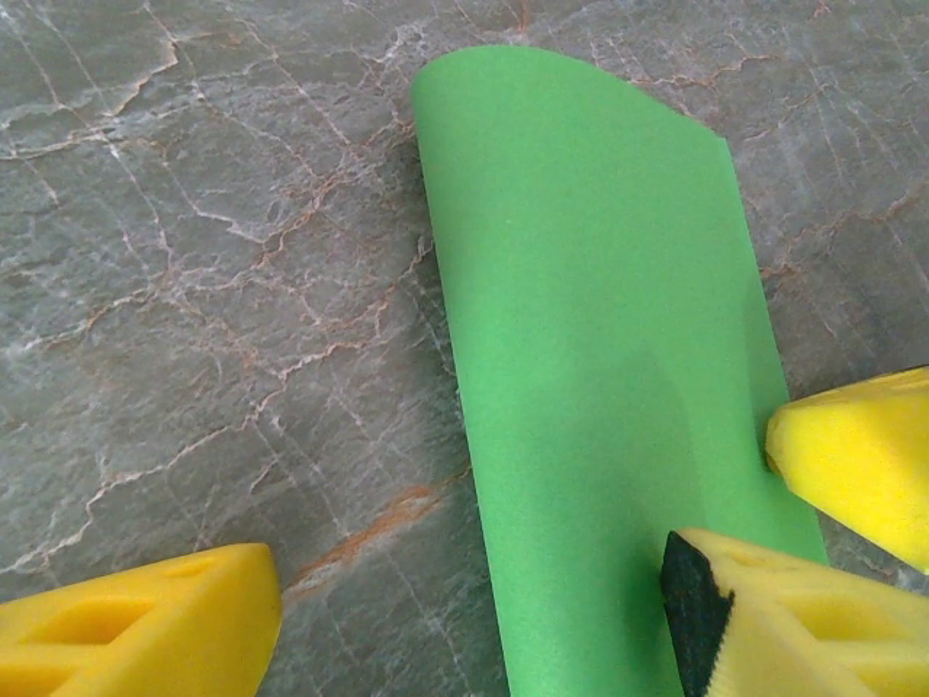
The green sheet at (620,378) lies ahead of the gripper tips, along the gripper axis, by 1.0 inches.
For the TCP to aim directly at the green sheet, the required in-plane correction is 1.1 inches to the right and 0.8 inches up.
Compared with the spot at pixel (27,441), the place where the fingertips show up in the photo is lower.
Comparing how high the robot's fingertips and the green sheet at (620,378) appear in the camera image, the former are lower.
